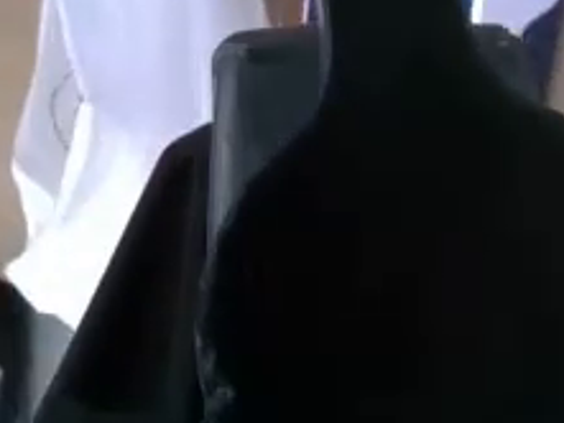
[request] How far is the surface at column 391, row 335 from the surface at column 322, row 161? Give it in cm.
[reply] It comes to 1.4 centimetres.
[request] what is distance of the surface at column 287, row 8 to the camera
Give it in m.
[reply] Looks like 0.445 metres.
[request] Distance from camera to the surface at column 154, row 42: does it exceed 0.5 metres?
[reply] Nope
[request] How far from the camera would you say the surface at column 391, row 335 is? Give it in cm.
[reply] That's 6.3 centimetres.
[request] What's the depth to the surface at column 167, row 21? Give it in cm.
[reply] 40.8 centimetres.
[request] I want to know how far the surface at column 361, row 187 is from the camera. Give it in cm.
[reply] The camera is 6.4 centimetres from the surface at column 361, row 187.
